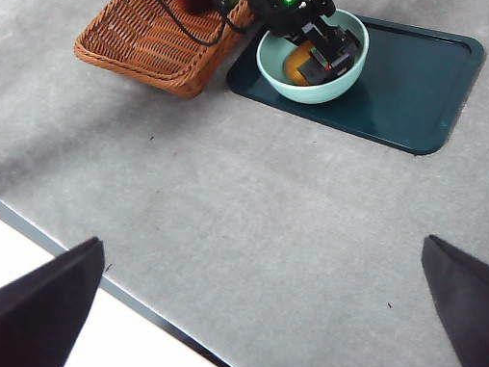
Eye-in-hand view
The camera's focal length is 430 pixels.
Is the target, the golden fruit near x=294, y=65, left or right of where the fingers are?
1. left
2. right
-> 2
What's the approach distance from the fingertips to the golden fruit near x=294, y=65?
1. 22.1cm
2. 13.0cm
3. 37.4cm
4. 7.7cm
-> 3
